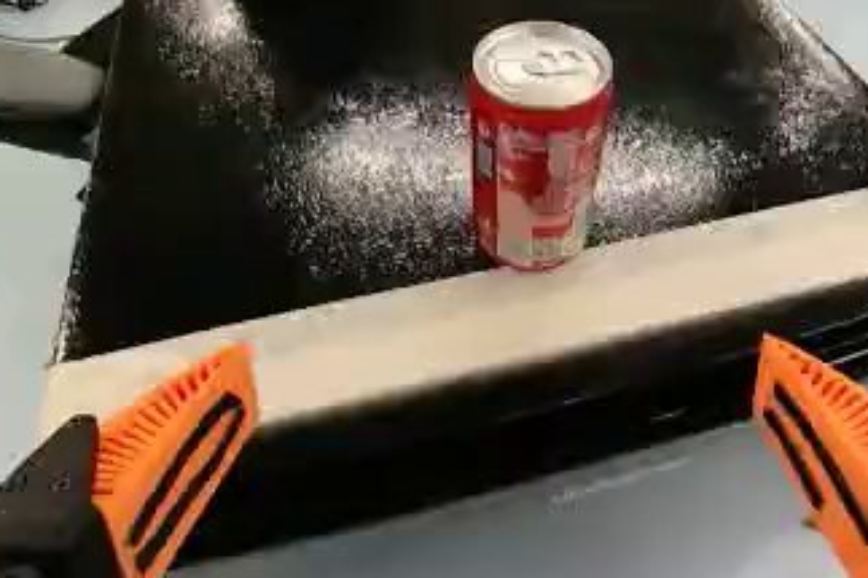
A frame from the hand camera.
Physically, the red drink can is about 4 in in length.
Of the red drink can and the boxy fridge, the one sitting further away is the boxy fridge.
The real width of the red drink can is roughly 2 in.
